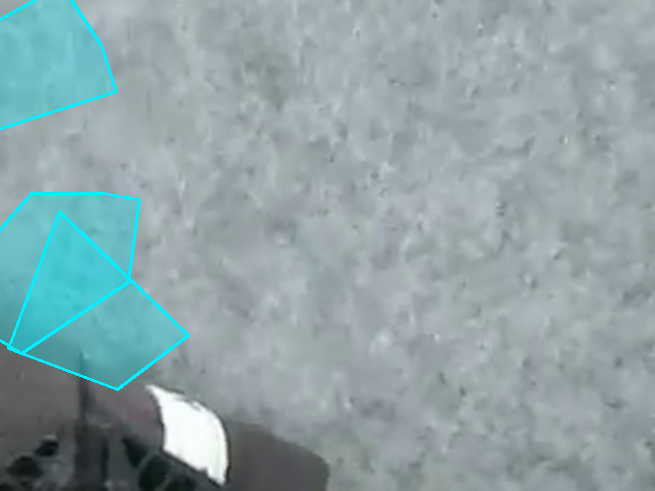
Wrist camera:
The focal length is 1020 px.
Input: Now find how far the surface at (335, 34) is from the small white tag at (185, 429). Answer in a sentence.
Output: That's roughly 2.3 inches.
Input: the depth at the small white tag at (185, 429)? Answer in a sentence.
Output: The small white tag at (185, 429) sits about 5.1 inches away.
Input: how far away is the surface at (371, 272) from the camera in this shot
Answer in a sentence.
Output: It's about 5.7 inches away.
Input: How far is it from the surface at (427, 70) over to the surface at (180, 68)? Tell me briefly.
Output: Straight line: 1.4 inches.
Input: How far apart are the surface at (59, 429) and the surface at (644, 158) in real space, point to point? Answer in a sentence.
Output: It's about 3.6 inches.
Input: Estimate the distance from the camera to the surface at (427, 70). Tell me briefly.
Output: Looks like 5.8 inches.
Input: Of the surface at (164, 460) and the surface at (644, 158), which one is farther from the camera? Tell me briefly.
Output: The surface at (644, 158), by depth.
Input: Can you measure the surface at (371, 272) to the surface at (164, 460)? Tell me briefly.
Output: Approximately 1.7 inches.
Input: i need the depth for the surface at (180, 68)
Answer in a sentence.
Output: I'd say 5.5 inches.
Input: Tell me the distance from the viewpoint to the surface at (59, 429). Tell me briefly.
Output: Somewhere near 4.8 inches.
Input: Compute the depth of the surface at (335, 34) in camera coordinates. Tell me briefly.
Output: About 5.7 inches.
